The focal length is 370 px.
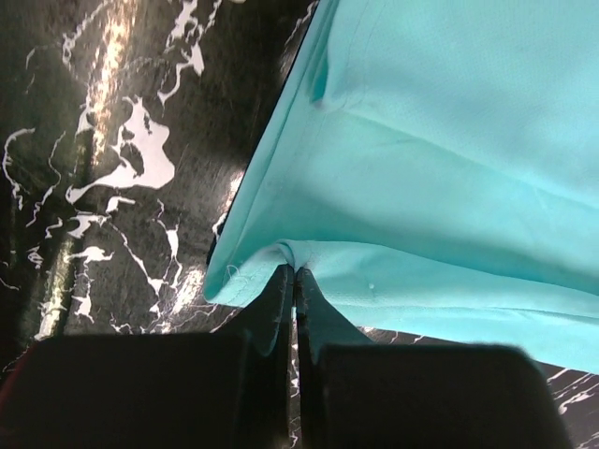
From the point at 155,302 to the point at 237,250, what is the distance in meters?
0.06

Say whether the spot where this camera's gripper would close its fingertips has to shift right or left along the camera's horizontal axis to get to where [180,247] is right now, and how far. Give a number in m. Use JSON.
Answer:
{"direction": "left", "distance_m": 0.059}

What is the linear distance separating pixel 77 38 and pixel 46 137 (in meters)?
0.04

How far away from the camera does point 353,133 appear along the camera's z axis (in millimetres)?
157

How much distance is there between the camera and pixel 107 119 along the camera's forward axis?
0.463 ft

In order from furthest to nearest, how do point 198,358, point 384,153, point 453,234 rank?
1. point 453,234
2. point 384,153
3. point 198,358

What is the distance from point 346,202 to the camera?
177 millimetres

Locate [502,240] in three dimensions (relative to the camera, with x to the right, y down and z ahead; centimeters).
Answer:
(11.5, 0.7, 20.8)

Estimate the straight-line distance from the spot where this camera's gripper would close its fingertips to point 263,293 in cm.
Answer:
4.0

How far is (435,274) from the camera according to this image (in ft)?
0.67

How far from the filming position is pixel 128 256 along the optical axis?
18.2 centimetres

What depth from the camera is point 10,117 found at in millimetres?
135

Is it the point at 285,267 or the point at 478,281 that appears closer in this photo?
the point at 285,267

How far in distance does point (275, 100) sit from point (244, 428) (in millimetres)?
127

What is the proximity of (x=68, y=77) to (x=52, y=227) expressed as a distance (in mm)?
72

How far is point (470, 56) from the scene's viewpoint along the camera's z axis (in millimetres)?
144

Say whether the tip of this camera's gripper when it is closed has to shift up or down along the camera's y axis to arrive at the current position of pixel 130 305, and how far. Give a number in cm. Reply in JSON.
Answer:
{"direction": "down", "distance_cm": 2.4}

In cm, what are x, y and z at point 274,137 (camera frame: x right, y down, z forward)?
(-1.1, -3.9, 15.5)

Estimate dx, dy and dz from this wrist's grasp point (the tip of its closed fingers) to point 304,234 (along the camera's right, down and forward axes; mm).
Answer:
(4, -16, 32)

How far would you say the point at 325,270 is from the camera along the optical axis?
0.578 feet

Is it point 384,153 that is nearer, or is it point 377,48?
point 377,48

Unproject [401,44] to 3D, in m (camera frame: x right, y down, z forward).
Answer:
(0.038, -0.069, 0.137)

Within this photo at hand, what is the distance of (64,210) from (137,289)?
0.06m

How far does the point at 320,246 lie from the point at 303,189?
2.8 cm

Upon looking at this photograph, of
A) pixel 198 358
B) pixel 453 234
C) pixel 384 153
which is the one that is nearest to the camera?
pixel 198 358

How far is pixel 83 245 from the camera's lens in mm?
174

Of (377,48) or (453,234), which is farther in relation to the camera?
(453,234)
